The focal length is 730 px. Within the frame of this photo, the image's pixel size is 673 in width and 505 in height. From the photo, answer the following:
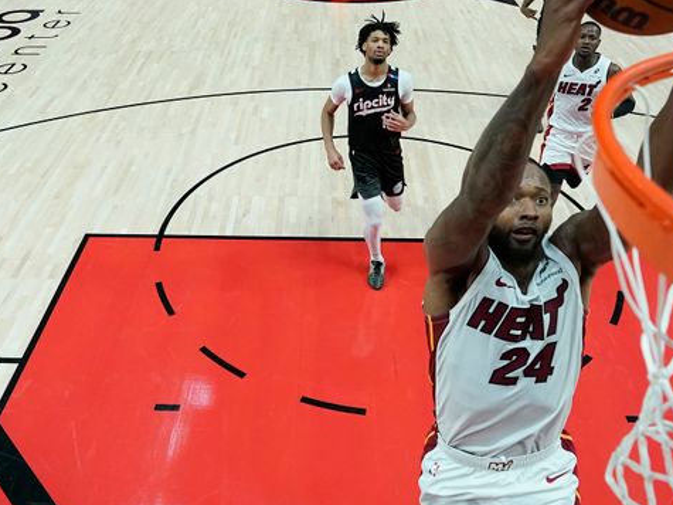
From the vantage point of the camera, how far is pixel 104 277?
4827 millimetres

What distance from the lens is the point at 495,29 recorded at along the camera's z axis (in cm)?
899

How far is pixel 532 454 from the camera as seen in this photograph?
2.15 meters

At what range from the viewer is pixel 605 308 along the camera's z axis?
14.4 feet

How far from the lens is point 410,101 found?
14.2ft

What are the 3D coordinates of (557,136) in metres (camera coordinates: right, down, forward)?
(1.50, -0.78, 4.78)

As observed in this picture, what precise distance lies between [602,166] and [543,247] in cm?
77

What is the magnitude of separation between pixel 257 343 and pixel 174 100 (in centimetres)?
377

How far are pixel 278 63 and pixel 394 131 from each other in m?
4.15

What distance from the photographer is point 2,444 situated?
12.1 feet

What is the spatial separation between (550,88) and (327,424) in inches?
100

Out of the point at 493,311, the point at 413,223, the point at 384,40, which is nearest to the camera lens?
the point at 493,311

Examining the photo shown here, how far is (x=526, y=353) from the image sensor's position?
204 centimetres

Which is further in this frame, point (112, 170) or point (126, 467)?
point (112, 170)

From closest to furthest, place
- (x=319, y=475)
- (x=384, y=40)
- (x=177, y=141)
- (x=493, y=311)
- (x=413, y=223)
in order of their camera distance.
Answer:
(x=493, y=311) → (x=319, y=475) → (x=384, y=40) → (x=413, y=223) → (x=177, y=141)

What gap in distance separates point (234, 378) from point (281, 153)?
271 centimetres

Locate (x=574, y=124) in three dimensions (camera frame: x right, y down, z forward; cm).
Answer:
(159, -86, 470)

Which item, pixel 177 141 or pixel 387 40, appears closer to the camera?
pixel 387 40

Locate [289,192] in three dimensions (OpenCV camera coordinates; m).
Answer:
(-0.36, -0.48, 5.74)

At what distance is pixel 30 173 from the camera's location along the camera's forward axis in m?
6.08

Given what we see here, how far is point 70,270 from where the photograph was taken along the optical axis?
4.91m

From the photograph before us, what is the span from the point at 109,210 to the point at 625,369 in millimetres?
3767

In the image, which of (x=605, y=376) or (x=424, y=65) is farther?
(x=424, y=65)
